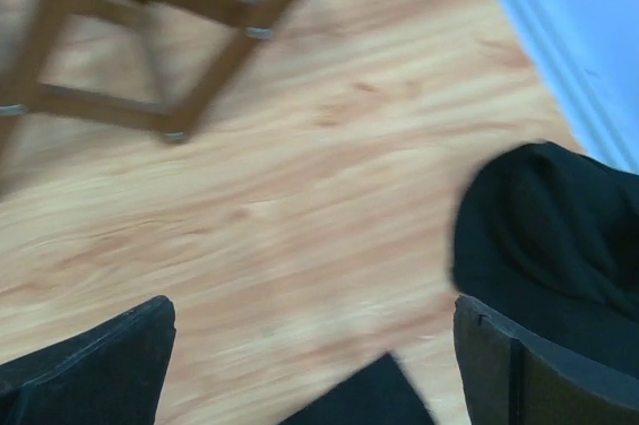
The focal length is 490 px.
<question>How far must I translate sideways so my jaws align with the black cloth seen at 638,269 (cm)? Format: JSON Count right as positive.</question>
<answer>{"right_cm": 18.3}</answer>
<question>How far is the black cloth seen at 638,269 in front of your fingers, counting only the direction they point (cm)? Format: JSON</question>
<answer>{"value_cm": 9.1}</answer>
